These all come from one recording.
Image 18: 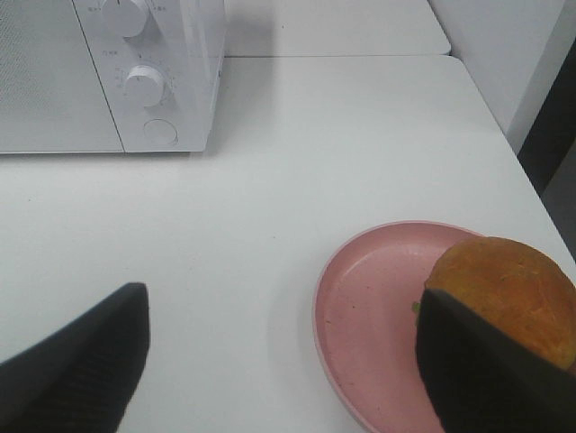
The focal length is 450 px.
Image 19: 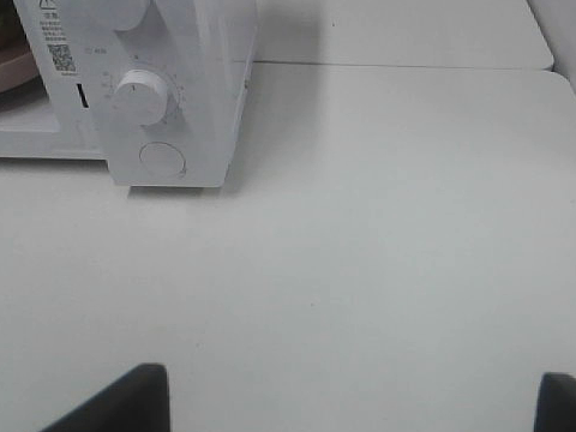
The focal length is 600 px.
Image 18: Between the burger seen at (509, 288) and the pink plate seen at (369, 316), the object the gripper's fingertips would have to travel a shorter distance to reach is the burger.
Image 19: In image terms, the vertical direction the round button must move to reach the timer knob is down.
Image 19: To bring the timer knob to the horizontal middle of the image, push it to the right.
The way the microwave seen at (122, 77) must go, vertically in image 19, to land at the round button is up.
